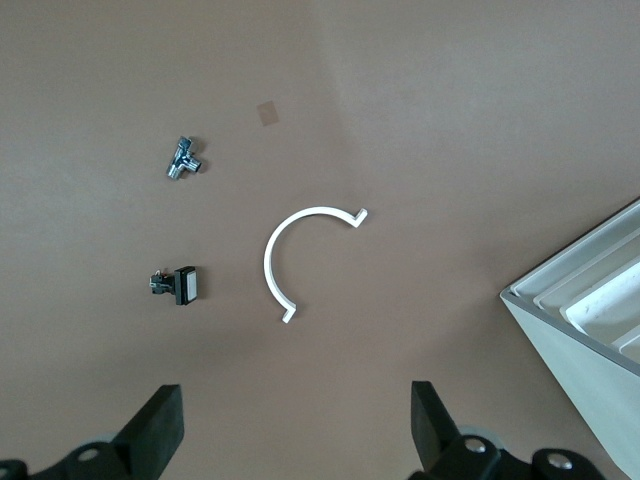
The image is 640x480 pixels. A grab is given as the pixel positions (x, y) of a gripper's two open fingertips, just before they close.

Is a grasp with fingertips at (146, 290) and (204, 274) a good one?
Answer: Yes

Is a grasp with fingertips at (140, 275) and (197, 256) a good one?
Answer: No

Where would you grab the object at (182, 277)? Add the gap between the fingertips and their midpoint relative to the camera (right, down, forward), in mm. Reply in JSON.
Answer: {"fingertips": [[175, 255], [186, 313]], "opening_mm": 86, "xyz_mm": [-206, 59, 561]}

